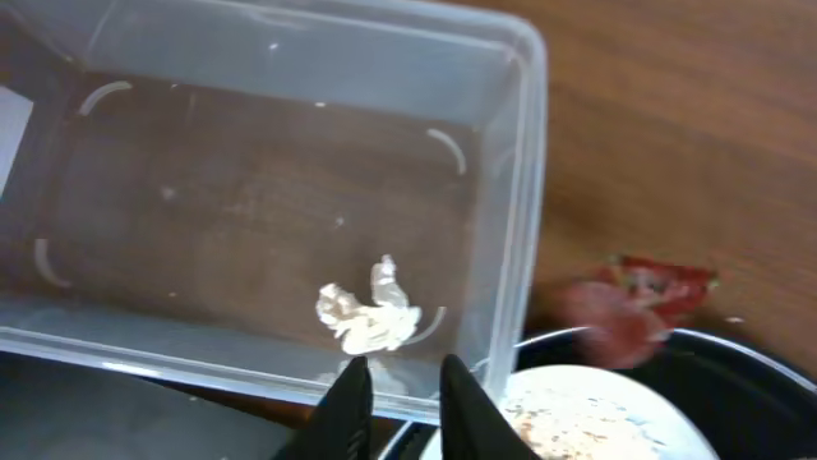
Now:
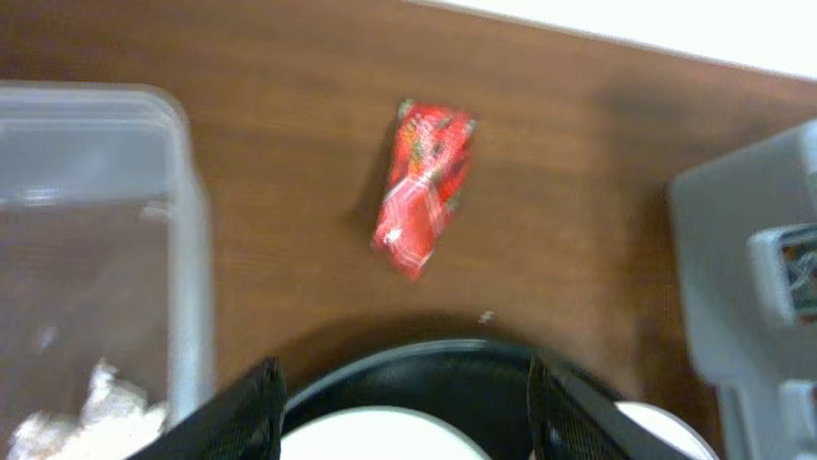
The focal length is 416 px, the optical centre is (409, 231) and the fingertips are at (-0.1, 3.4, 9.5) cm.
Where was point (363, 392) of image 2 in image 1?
[583, 353]
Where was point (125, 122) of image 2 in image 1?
[485, 42]
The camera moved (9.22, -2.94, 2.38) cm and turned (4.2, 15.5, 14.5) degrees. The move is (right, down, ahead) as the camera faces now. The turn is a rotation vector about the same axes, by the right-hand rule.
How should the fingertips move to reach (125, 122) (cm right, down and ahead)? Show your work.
Same point in image 1: (485, 42)
Lens distortion: small
Corrected for the turn = (485, 42) rotated by (-4.2, -15.5, -14.5) degrees = (328, 79)
Parallax in x = 328 - 125 = 203 px
Pixels from centre = 328 - 409 = -81 px
Depth = (focal length * move right - pixels from centre * move ahead) / parallax = (416 * 9.22 - (-81) * 2.38) / 203 = (3835.52 - (-192.78)) / 203 = 4028.3 / 203 = 19.8 cm
Right of the camera: about -13.7 cm
Down from the camera: about -5.3 cm
Offset = (right, down, depth) - fingertips = (-13.7, -5.3, 19.8) - (-0.1, 3.4, 9.5) = (-13.6, -8.7, 10.3) cm
If I closed now, would that point be between the fingertips? no
